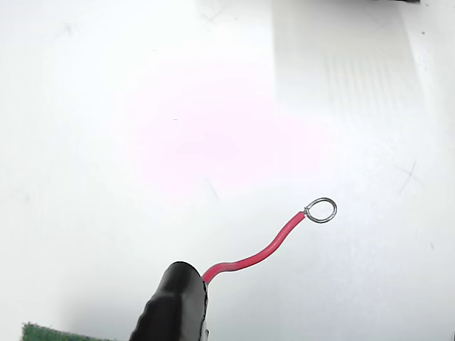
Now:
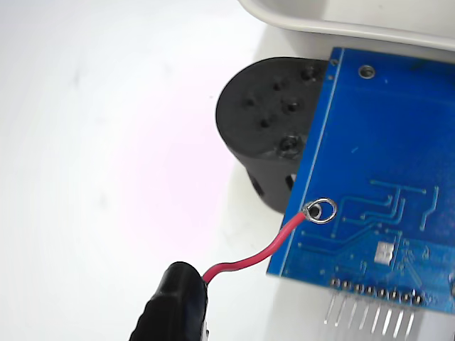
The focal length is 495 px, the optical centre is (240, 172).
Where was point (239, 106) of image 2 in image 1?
out of view
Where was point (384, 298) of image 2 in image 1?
out of view
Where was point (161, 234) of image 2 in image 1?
[133, 28]
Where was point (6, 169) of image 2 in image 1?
out of view
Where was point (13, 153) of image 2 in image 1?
out of view
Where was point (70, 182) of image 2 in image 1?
[26, 19]
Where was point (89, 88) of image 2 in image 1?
out of view
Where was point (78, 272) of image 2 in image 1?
[48, 83]
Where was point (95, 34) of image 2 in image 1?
out of view
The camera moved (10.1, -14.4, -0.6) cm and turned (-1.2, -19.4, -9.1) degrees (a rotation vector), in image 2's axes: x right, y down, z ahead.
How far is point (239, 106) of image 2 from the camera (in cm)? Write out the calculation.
Match in image 1: out of view, so can't triangulate
Depth by eye ~ 24.5 cm
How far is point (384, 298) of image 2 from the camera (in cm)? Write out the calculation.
Match in image 1: out of view, so can't triangulate
Depth by eye ~ 18.4 cm
